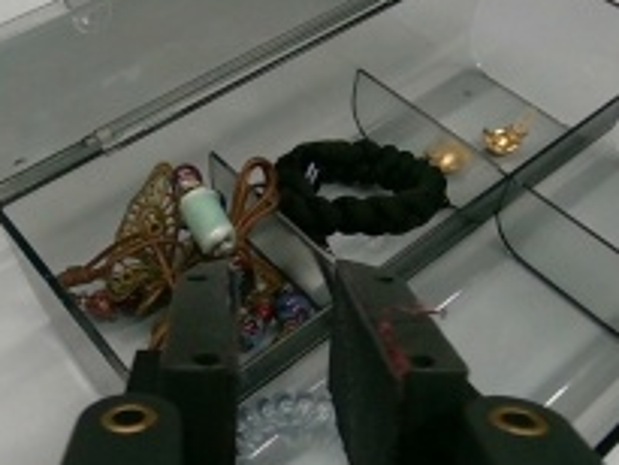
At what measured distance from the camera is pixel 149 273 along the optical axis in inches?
6.59

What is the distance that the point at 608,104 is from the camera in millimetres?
212

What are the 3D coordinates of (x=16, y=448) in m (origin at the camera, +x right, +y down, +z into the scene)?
(-0.073, 0.054, 0.153)

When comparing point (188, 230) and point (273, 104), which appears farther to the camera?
point (273, 104)

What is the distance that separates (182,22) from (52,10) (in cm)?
5.5

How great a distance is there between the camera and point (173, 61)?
0.819 feet

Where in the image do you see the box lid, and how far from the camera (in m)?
(185,40), 0.259 m

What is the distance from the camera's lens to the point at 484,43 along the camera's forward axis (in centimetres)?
25.0

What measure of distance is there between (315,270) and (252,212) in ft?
0.073

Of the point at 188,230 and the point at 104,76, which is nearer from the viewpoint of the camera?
the point at 188,230

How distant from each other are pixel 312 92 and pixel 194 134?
46 millimetres

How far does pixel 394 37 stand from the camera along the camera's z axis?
222 millimetres

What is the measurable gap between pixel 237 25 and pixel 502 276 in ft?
0.474

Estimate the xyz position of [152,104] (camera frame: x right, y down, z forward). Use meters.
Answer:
(-0.041, -0.033, 0.169)

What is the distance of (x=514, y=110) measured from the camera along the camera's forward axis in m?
0.246

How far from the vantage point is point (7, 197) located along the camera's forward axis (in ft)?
0.483

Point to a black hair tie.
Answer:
(363, 188)

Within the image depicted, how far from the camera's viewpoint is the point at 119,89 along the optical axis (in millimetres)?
238

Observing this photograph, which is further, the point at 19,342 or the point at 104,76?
the point at 104,76
